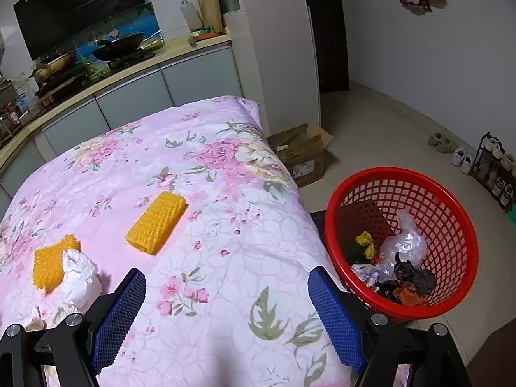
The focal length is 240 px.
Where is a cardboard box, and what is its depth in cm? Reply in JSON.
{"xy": [299, 147], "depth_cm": 107.1}
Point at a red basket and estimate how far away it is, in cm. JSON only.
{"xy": [366, 201], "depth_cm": 30.1}
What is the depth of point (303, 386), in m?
0.130
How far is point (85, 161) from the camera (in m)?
0.467
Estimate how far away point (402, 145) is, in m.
1.274
